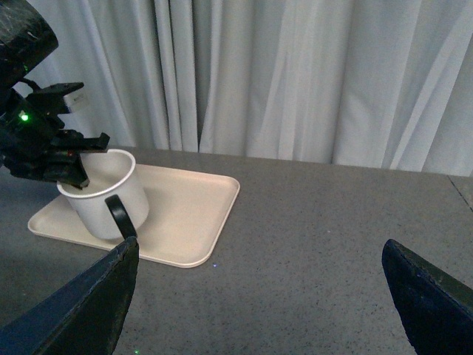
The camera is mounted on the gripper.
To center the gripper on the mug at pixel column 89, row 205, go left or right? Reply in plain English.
Left, that's it.
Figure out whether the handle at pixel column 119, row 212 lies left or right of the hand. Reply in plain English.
Going by the photo, left.
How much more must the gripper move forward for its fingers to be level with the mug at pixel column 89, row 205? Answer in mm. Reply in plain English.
It's 220 mm.
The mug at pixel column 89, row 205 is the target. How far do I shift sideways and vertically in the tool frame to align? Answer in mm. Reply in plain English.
Aligning the claw with the mug at pixel column 89, row 205 in the tool frame takes 189 mm to the left and 136 mm down.
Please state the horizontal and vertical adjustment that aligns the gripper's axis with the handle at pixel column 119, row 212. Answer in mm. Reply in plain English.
Go 149 mm to the left and 138 mm down.
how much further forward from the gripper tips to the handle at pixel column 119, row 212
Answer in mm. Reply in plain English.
Approx. 208 mm.
